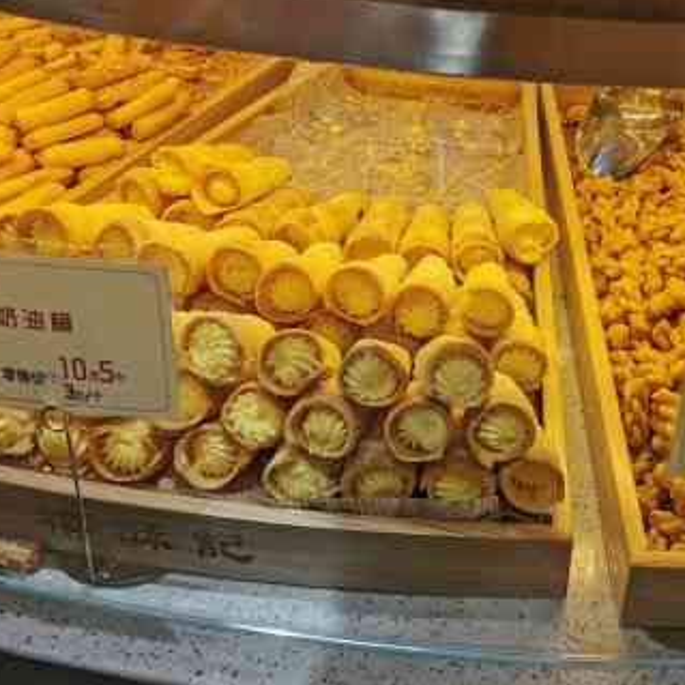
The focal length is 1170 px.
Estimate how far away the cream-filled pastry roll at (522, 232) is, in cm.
98.9
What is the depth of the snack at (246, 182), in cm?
96.2
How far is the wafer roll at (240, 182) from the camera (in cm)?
96.2
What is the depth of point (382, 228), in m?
0.951
